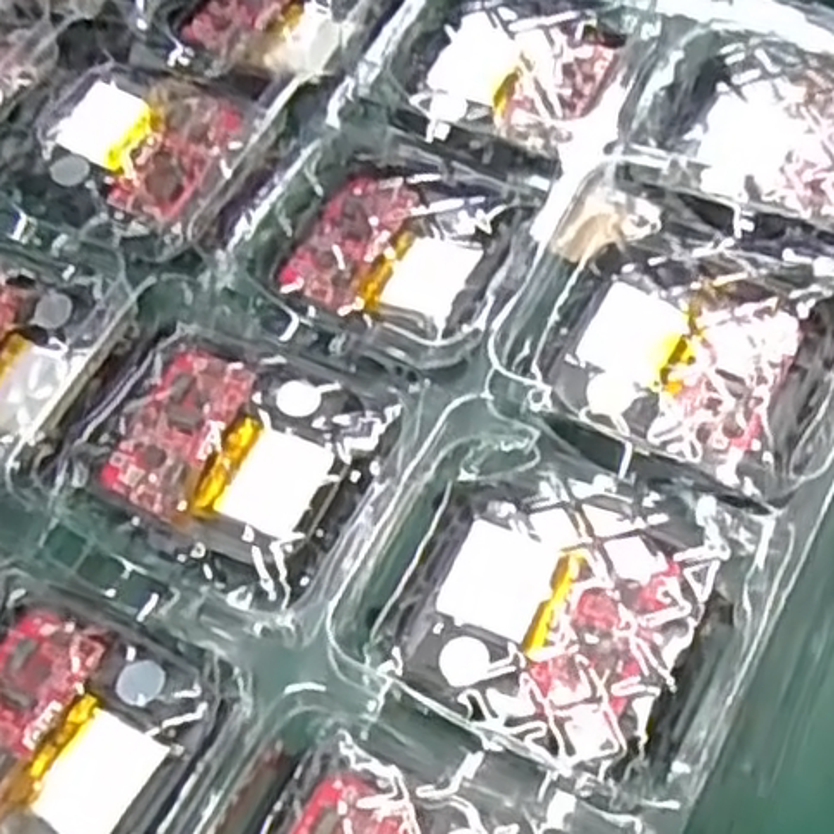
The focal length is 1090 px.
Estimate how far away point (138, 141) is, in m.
0.205
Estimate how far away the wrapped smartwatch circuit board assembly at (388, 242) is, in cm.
19.5
